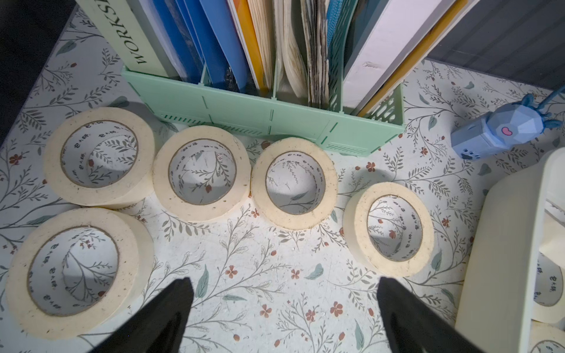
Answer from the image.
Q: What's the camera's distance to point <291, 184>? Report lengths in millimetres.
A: about 292 millimetres
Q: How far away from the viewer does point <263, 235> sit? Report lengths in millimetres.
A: about 268 millimetres
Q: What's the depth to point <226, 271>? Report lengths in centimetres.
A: about 25.1 centimetres
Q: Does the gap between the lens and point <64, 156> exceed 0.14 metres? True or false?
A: true
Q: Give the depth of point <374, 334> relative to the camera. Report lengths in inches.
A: about 10.1 inches
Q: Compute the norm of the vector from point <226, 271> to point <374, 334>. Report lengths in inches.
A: about 8.1 inches
